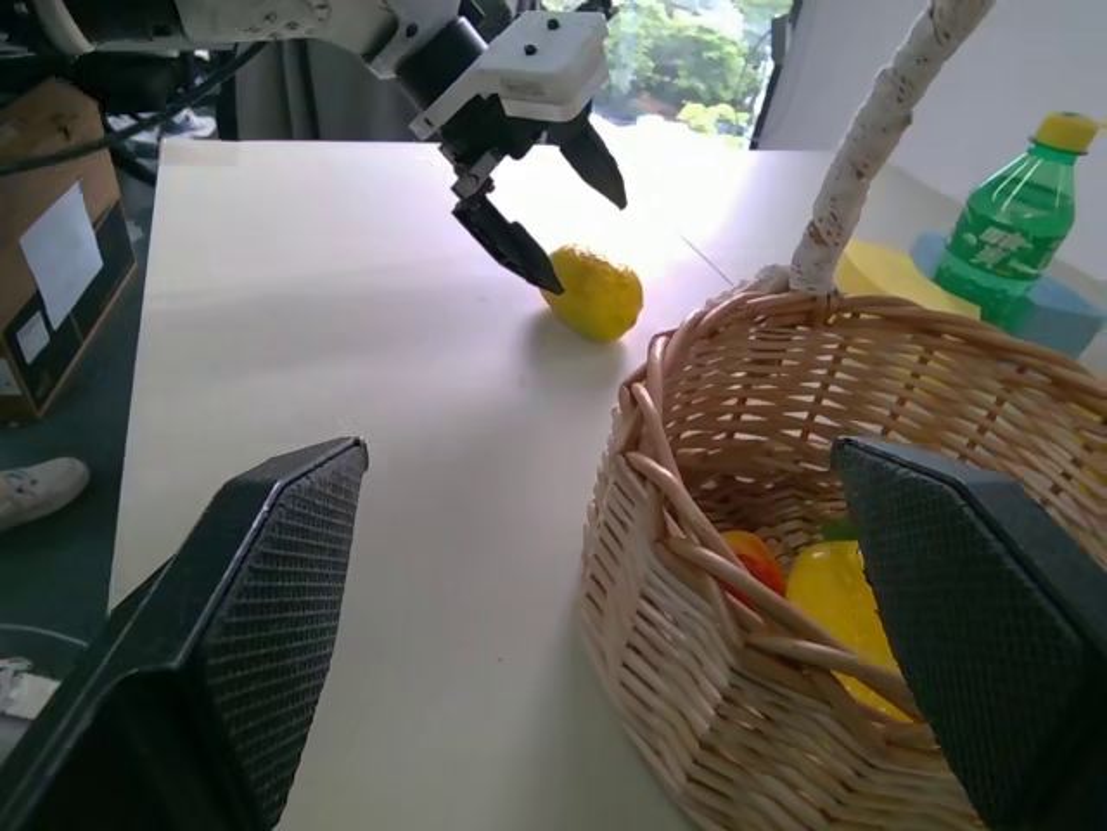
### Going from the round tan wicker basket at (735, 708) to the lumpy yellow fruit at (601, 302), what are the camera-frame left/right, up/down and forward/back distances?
Left 1.4 cm, up 13.6 cm and forward 23.6 cm

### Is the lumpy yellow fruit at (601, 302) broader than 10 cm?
Nope

